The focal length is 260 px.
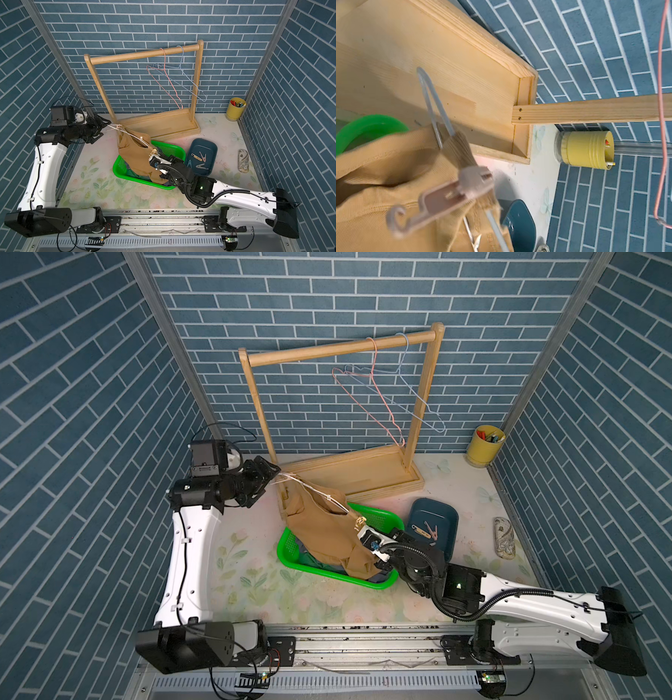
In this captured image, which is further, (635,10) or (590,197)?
(590,197)

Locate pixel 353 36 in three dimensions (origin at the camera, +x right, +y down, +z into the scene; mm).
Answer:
(-223, -124, 348)

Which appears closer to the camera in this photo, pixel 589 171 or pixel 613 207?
pixel 613 207

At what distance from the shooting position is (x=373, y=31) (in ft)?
1.22

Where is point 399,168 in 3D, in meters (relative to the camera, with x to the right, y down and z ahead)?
(-0.104, 0.040, 0.241)

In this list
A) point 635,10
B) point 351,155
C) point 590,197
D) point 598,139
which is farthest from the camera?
point 590,197

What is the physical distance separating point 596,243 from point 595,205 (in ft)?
0.37

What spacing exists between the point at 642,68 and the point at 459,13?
42.2cm

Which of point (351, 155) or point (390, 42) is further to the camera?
point (390, 42)

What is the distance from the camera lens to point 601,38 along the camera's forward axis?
586mm

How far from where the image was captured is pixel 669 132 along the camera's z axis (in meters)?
0.86

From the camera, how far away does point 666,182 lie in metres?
0.90

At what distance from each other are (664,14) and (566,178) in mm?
647

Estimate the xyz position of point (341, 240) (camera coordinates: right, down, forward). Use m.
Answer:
(-0.156, 0.104, 0.228)

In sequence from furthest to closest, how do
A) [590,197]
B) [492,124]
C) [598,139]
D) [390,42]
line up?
[590,197] > [598,139] > [492,124] > [390,42]

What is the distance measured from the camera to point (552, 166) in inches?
37.44

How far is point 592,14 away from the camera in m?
0.54

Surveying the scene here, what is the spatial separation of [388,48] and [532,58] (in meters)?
0.39

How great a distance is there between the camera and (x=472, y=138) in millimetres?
576

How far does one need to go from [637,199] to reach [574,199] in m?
0.18

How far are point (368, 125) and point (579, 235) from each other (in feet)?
2.75

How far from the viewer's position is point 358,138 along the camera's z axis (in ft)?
0.93

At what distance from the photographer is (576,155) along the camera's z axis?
0.92m
